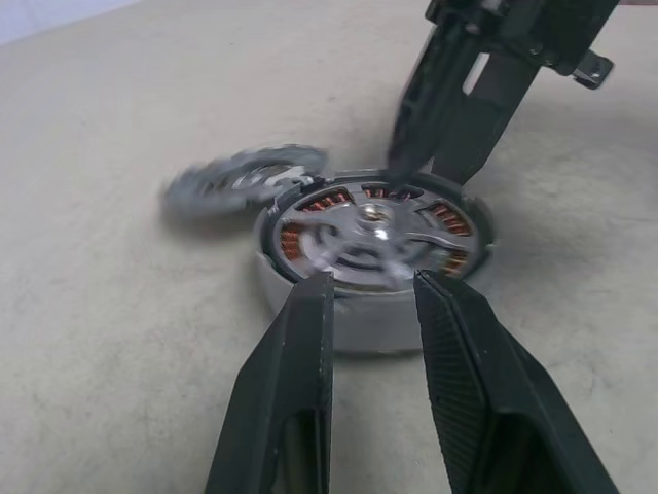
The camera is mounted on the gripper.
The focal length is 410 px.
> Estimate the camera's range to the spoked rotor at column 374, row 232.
Roughly 16 cm.
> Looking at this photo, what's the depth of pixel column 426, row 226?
Approximately 16 cm.
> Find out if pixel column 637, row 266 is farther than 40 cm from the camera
no
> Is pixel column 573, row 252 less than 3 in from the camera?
no
